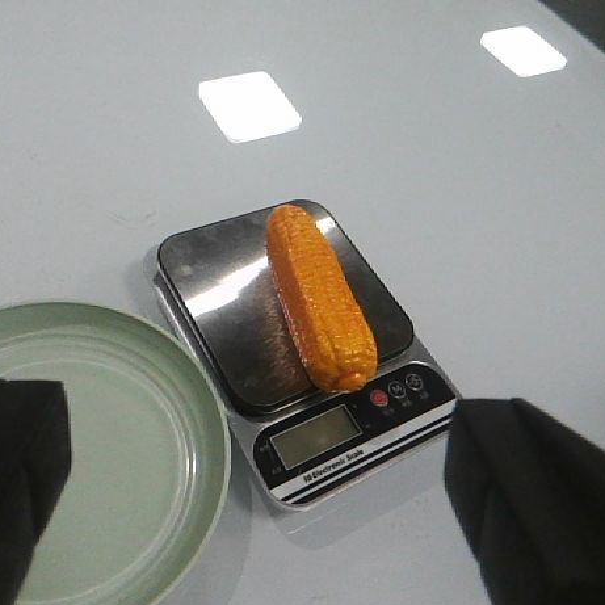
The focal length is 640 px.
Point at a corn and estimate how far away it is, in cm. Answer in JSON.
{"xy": [332, 335], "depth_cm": 36.4}
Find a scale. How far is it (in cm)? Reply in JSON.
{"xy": [309, 440], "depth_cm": 38.1}
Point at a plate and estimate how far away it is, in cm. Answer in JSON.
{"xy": [139, 505], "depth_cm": 35.4}
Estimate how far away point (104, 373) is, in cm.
40.0
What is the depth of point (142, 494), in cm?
35.9
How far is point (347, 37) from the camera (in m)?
0.709
